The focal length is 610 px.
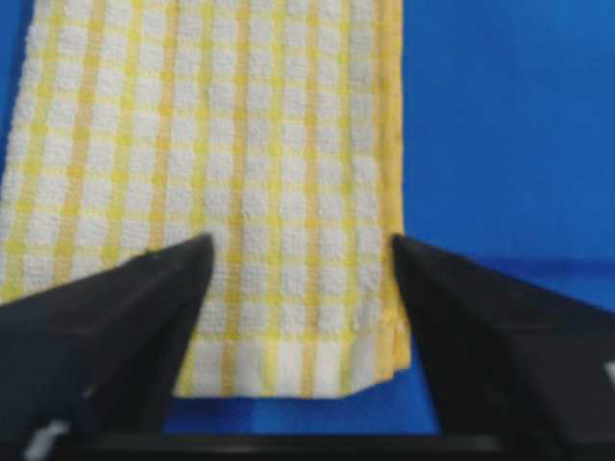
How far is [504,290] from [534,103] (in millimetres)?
159

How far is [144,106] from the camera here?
8.15 inches

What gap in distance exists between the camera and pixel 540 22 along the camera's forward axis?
0.854ft

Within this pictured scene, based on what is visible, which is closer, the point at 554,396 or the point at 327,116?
the point at 554,396

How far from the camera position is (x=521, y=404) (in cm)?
8.8

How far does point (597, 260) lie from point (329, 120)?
11.6 cm

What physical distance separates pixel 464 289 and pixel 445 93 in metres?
0.145

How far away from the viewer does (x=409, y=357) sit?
20.7 centimetres

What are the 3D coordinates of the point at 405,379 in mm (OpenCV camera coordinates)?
(37, 53, 210)

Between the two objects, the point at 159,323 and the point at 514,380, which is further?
the point at 159,323

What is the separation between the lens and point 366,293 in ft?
0.669

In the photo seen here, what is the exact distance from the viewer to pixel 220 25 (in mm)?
221

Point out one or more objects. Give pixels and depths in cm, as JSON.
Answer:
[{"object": "towel", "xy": [221, 145], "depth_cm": 20.9}]

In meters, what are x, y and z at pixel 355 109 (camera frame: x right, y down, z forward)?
(0.021, -0.043, 0.223)

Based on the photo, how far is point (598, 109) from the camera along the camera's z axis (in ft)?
0.827

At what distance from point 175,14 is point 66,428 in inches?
6.68

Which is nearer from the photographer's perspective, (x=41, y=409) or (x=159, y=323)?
(x=41, y=409)

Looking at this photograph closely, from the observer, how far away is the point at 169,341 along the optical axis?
137 mm
